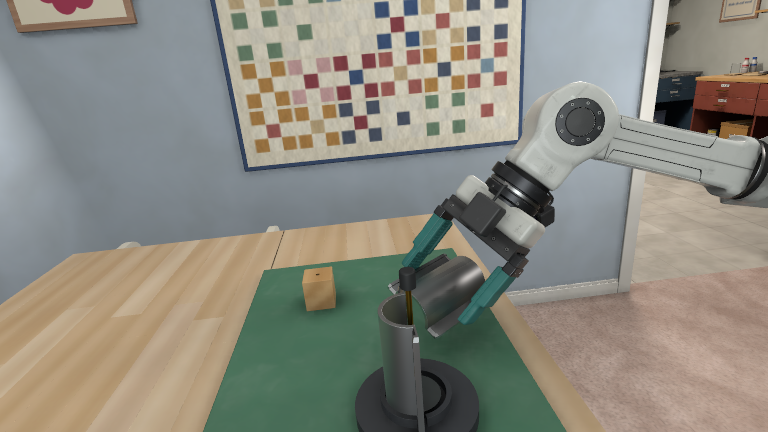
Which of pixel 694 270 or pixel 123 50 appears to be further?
pixel 694 270

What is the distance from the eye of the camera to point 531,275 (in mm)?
2098

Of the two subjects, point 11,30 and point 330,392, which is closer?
point 330,392

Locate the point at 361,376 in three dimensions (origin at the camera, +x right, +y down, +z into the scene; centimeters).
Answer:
(-2.4, 17.3, 44.7)

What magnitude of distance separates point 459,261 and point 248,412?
28.2 cm

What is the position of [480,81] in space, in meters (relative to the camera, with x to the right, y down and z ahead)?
(0.404, -0.564, 1.739)

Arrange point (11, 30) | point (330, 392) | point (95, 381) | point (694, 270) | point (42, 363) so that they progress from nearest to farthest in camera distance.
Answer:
1. point (330, 392)
2. point (95, 381)
3. point (42, 363)
4. point (11, 30)
5. point (694, 270)

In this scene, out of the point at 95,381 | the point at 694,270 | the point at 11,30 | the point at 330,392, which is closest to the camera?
the point at 330,392

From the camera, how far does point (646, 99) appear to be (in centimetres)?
183.6

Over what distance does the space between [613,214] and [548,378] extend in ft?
6.115

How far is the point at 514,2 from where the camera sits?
165.0 centimetres

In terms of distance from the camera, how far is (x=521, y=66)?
1.736m

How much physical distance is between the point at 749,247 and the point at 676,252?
0.432 metres

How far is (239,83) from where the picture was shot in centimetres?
165.0

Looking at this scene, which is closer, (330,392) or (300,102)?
(330,392)

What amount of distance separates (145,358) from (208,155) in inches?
53.93

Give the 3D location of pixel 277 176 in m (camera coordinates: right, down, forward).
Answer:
(-0.463, -0.172, 1.803)

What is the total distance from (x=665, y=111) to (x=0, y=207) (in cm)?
586.2

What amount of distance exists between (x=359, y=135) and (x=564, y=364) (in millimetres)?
1279

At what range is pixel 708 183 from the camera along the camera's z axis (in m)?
0.469

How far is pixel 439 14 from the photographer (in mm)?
1638

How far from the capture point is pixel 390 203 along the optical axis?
1896 millimetres

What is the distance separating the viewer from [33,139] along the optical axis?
5.438 ft
